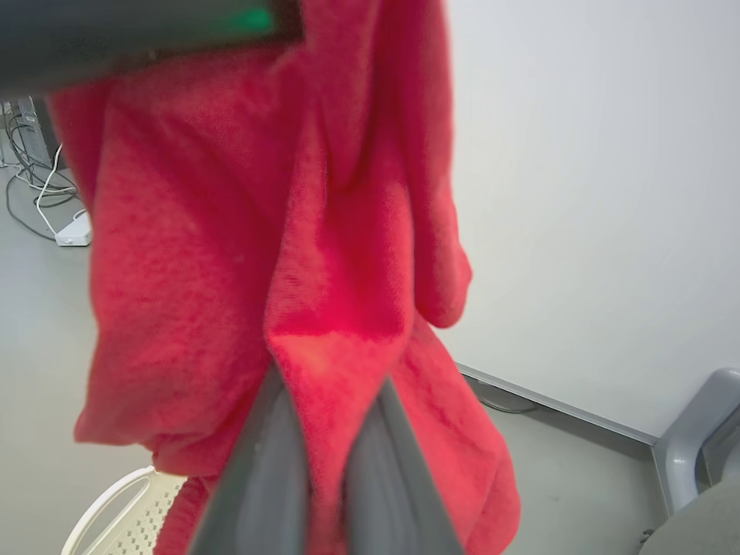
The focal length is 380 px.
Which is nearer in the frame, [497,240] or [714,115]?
[714,115]

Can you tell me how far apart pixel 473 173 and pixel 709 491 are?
431 millimetres

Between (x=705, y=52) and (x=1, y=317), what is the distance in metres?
1.247

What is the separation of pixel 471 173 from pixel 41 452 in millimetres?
766

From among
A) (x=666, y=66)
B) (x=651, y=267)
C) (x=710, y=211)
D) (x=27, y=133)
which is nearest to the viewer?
(x=666, y=66)

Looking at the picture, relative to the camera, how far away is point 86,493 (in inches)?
19.00

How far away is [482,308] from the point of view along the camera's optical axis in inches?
24.82

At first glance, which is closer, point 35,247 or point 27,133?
point 35,247

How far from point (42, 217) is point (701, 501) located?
1.600 meters

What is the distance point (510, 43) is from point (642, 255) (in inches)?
12.23

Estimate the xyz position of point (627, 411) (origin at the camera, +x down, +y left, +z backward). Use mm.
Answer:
(208, -398, -618)

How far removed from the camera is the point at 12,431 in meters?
0.536

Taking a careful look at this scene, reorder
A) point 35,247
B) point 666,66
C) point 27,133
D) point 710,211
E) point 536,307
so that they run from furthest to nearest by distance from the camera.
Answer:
point 27,133 > point 35,247 > point 536,307 > point 710,211 > point 666,66

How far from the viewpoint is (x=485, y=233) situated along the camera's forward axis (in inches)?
22.44

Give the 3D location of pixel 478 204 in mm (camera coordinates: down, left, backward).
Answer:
(-104, -153, -556)

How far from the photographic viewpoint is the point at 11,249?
0.954 meters

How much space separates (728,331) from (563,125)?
0.341 metres

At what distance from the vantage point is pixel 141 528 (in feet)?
1.261

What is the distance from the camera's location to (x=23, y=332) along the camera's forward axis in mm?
711

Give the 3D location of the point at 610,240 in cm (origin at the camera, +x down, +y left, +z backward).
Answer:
(-4.7, -30.9, -51.3)

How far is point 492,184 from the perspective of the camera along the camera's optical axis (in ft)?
1.758

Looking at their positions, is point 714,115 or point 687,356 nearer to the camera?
point 714,115

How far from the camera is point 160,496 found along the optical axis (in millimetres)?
400
